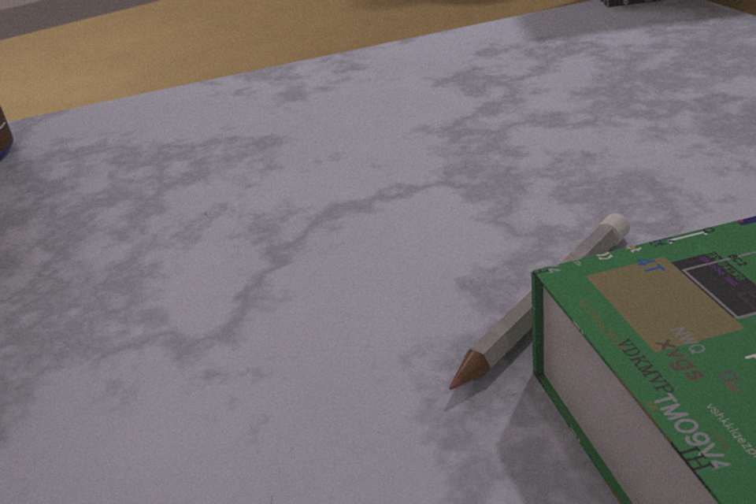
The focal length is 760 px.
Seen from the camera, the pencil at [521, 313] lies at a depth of 21.0 centimetres.
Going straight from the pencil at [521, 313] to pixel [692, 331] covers 5.8 centimetres.
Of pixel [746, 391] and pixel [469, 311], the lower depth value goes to pixel [746, 391].
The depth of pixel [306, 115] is 37.8 centimetres.
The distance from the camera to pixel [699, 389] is 14.3 centimetres.
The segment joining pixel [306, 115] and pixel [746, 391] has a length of 27.4 centimetres.
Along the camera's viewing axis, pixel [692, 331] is 15.7 centimetres out.
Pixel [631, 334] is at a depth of 15.9 centimetres.
